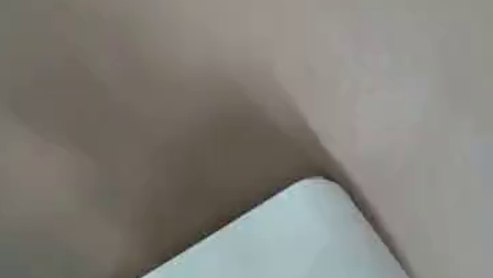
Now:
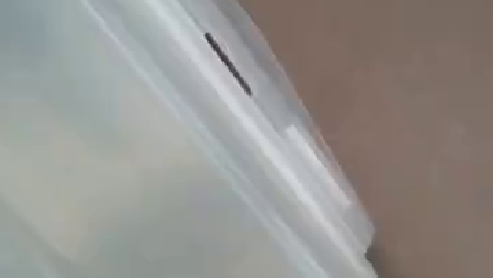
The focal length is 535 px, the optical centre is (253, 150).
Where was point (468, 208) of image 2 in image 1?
out of view
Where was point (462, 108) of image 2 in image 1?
out of view
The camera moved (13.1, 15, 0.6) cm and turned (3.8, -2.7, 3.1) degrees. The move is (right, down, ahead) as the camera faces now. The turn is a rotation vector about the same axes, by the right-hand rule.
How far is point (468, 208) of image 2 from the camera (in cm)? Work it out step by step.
Same point in image 1: out of view, so can't triangulate
Estimated depth ≈ 31.9 cm
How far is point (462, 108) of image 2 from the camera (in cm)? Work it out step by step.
Same point in image 1: out of view, so can't triangulate
Estimated depth ≈ 29.6 cm
